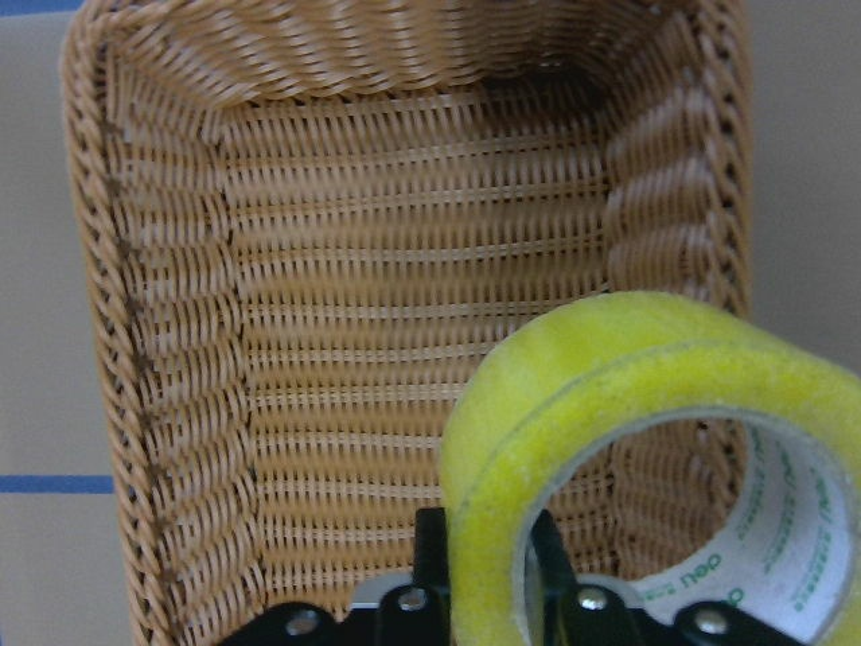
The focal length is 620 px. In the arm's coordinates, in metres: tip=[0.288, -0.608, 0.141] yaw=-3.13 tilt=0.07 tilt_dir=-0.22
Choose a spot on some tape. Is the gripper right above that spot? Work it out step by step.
Tape: pixel (608, 366)
Going straight down, the gripper lands at: (482, 549)
Gap right in the picture ≈ 0.026 m
Gap up in the picture ≈ 0.052 m
Picture right, in the arm's axes = (cos(yaw), sin(yaw)) = (cos(-3.13), sin(-3.13)) = (-1.000, -0.012)
Picture up, in the arm's axes = (-sin(yaw), cos(yaw)) = (0.012, -1.000)
Move = gap right · picture right + gap up · picture up = 0.026 · (-1.000, -0.012) + 0.052 · (0.012, -1.000) = (-0.025, -0.052) m
Target = tip + move = (0.288, -0.608) + (-0.025, -0.052) = (0.263, -0.660) m
Distance to move = √((-0.025)² + (-0.052)²) = 0.058 m
Lined up (within 0.02 m)? 0.058 ≥ 0.02, so no
